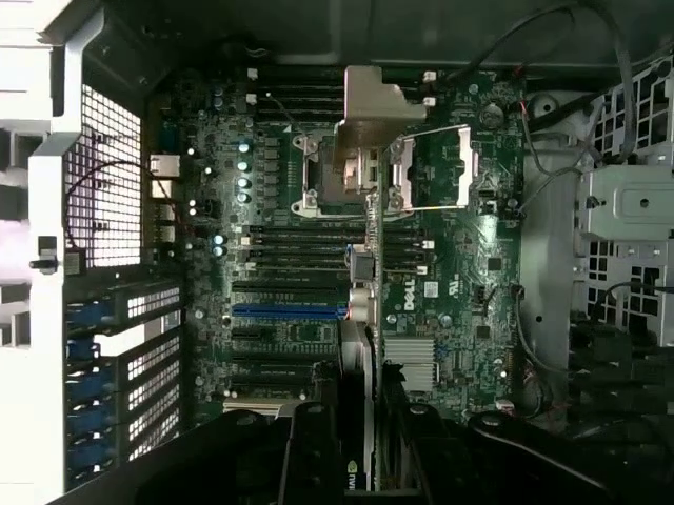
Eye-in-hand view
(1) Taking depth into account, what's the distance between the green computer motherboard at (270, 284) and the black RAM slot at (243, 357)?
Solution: approximately 67 millimeters
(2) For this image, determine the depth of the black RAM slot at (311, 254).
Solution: approximately 351 millimeters
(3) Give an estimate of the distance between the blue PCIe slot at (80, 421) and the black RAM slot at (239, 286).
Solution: approximately 149 millimeters
